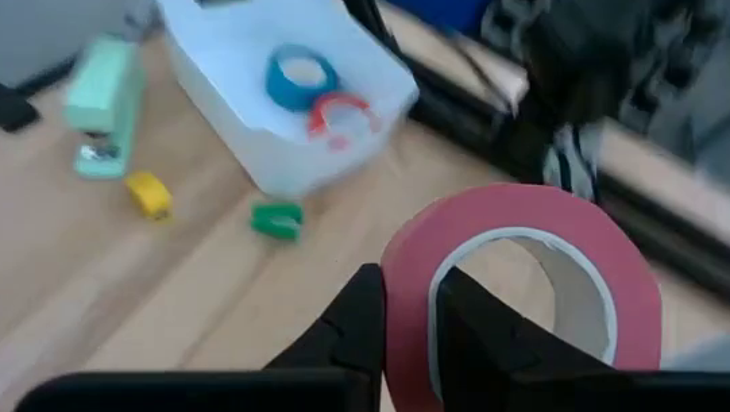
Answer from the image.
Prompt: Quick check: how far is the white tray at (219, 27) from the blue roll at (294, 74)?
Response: ~80 mm

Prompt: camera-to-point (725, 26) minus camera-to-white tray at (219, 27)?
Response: ~1152 mm

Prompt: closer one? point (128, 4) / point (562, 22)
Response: Point (562, 22)

